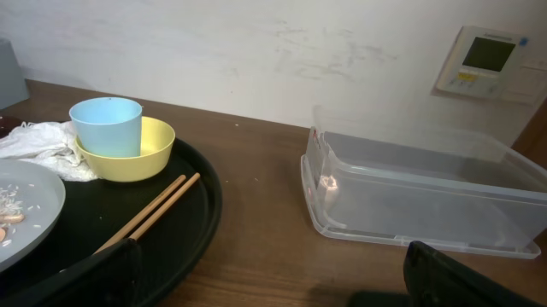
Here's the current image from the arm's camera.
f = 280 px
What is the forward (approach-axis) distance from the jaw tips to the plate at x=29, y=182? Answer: 20.2 cm.
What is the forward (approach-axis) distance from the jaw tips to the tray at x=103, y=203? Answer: 19.6 cm.
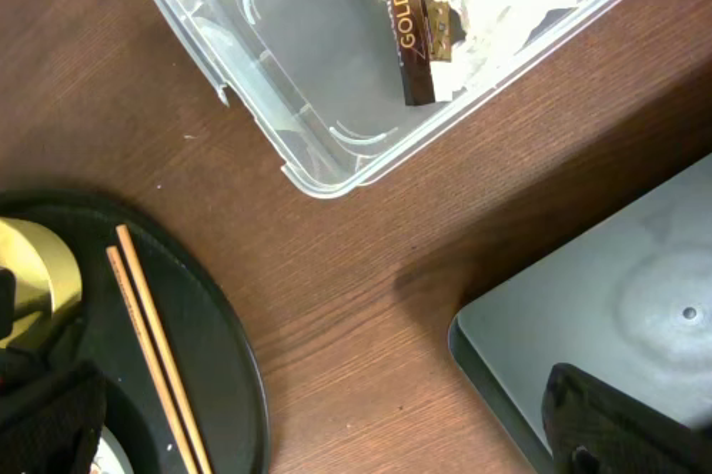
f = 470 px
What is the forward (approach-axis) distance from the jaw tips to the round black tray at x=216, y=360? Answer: 20.6 cm.
